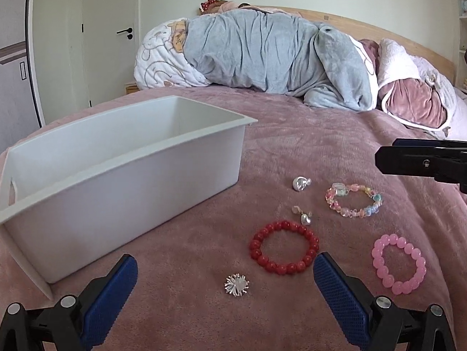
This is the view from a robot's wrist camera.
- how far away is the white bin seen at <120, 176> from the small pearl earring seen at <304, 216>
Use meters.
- 0.190 meters.
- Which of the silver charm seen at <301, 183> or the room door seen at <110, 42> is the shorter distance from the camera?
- The silver charm.
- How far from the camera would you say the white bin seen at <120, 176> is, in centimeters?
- 16.8 centimeters.
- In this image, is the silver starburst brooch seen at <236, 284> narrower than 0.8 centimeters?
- No.
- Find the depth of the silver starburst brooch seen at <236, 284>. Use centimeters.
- 16.8 centimeters.
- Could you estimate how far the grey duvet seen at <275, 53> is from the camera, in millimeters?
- 769 millimeters.
